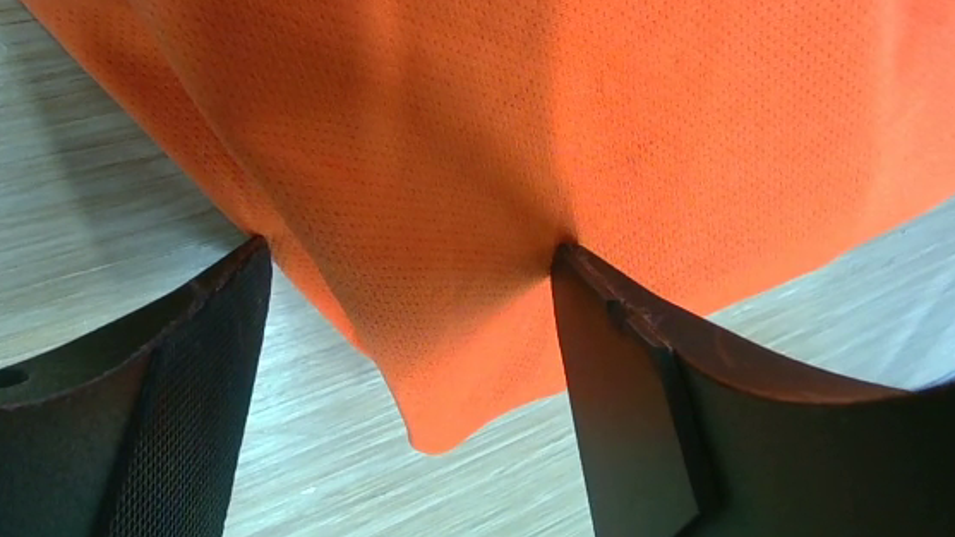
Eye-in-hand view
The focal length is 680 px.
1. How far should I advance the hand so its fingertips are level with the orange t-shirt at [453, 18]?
2.2 centimeters
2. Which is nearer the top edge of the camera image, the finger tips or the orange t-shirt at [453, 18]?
the orange t-shirt at [453, 18]
